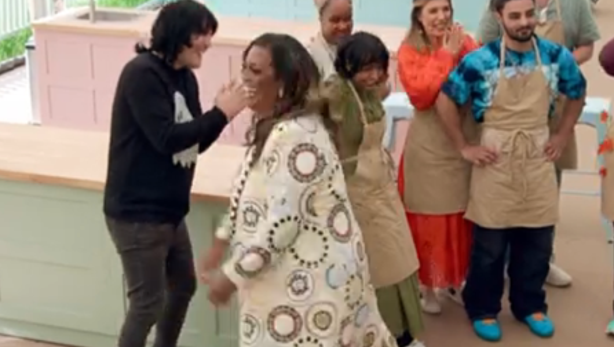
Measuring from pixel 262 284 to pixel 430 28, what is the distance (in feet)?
5.05

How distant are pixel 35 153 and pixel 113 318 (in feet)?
2.48

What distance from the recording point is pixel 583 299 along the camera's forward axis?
16.6 feet

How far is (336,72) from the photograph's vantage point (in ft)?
12.5

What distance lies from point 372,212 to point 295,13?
16.3 ft

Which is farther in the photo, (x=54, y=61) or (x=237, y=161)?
(x=54, y=61)

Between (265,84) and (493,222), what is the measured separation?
1.63 m

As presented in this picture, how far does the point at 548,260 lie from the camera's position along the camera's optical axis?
4.66m

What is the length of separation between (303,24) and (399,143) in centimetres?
131

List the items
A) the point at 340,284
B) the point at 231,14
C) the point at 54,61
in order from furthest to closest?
1. the point at 231,14
2. the point at 54,61
3. the point at 340,284

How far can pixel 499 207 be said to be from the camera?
4.45m

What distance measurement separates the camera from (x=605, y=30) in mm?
10606

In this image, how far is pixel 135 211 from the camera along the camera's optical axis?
3607 millimetres

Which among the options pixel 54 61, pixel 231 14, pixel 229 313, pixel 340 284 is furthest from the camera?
pixel 231 14

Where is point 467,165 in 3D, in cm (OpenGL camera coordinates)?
(65, 3, -458)

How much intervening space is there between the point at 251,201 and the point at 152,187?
560 millimetres

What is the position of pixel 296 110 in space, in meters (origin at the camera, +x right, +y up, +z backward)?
(-0.03, 0.17, -3.14)

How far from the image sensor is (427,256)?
4697 millimetres

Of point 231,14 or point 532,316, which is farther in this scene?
point 231,14

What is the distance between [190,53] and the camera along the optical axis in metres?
3.55

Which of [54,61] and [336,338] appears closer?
[336,338]

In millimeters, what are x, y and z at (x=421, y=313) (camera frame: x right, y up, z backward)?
(472, -574, -4649)

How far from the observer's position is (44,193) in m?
4.41
